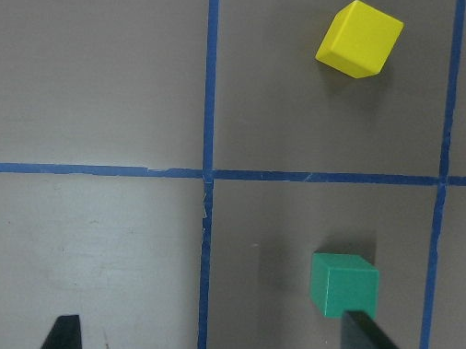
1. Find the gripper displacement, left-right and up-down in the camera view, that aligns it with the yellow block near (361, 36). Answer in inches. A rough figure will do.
6 inches to the right / 6 inches up
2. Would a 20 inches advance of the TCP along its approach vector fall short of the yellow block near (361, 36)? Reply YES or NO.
NO
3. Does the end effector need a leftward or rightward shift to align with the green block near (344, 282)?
Right
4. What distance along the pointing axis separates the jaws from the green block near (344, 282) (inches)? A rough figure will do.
Approximately 9 inches
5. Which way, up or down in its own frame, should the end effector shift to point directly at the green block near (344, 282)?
Down
